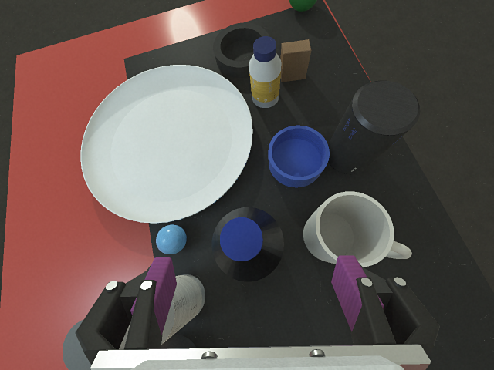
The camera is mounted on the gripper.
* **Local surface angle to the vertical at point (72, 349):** 90 deg
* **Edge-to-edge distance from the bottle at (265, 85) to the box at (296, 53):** 1.6 cm
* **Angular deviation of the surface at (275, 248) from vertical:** 31 deg
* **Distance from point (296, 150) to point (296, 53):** 14.6 cm
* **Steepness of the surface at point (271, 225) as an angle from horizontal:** 59 deg
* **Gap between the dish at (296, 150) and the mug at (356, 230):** 4.0 cm
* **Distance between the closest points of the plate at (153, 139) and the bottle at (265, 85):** 1.7 cm
